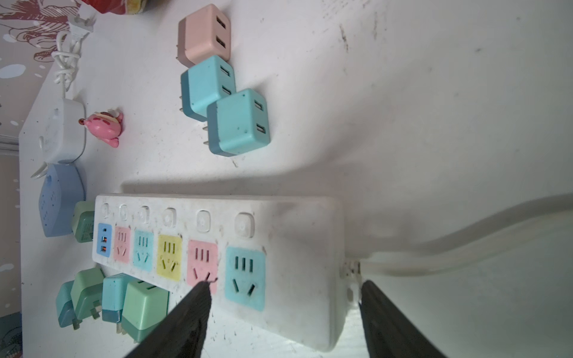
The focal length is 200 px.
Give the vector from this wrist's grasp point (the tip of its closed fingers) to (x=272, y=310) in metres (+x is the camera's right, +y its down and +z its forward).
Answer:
(-0.007, 0.024, 0.025)

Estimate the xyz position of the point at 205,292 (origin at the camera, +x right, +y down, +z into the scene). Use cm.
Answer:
(-3.6, 4.9, 9.0)

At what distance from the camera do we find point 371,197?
12.9 cm

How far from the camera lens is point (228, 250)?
0.141 m

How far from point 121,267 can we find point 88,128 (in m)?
0.180

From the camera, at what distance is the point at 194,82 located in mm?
177

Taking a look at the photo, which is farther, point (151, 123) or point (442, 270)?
point (151, 123)

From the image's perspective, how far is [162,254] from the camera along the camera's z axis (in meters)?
0.178

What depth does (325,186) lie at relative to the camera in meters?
0.143

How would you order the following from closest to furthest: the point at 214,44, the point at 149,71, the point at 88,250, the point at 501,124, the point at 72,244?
the point at 501,124
the point at 214,44
the point at 149,71
the point at 88,250
the point at 72,244

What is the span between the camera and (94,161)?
1.091ft

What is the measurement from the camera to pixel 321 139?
14.6 cm

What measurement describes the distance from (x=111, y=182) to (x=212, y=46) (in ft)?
0.850

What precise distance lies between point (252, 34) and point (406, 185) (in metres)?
0.174

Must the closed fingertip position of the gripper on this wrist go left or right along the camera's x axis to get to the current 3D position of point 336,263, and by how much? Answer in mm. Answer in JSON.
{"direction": "right", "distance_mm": 29}

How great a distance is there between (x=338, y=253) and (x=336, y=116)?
8.6 cm

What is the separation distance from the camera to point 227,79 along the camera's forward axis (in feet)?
0.584

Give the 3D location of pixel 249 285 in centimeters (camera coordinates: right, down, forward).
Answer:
(-2.4, 6.6, 13.0)

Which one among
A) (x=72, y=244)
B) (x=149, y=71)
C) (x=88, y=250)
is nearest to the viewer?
(x=149, y=71)

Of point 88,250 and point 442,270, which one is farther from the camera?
point 88,250

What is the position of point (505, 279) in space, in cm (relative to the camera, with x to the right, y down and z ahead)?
(10.8, 4.8, 9.8)

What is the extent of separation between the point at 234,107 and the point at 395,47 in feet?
0.378

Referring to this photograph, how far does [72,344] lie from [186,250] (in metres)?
0.381

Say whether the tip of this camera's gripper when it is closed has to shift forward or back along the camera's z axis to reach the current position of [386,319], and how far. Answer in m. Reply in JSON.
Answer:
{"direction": "back", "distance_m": 0.026}

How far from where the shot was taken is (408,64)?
12.3 centimetres

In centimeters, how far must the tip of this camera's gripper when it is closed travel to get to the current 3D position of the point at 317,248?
2.7
